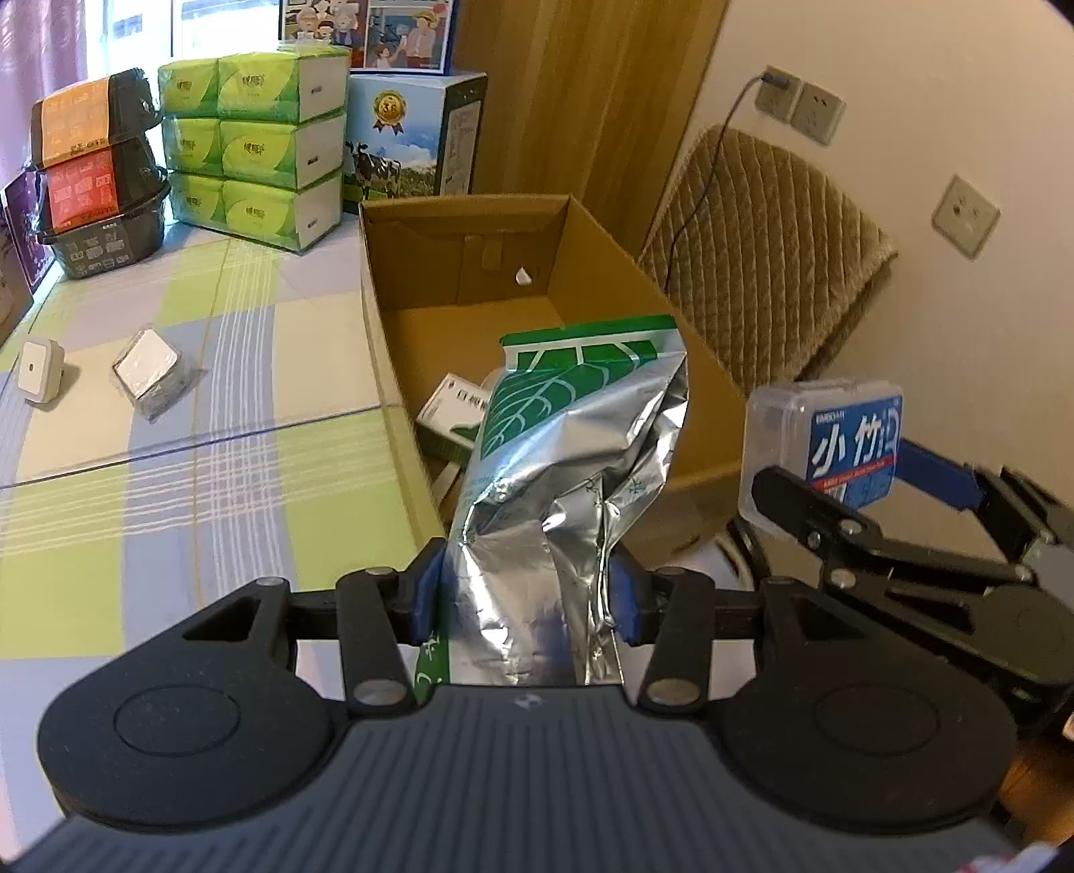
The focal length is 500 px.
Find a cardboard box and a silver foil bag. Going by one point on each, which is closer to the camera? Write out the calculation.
Cardboard box: pixel (442, 258), depth ~ 46.9 cm
Silver foil bag: pixel (587, 407), depth ~ 14.1 cm
Compare the depths: 14.1 < 46.9
Closer to the camera: silver foil bag
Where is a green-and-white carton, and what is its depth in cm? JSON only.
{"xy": [285, 156], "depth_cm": 44.5}
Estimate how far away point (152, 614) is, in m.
0.261
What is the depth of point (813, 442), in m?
0.156
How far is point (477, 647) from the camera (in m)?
0.115
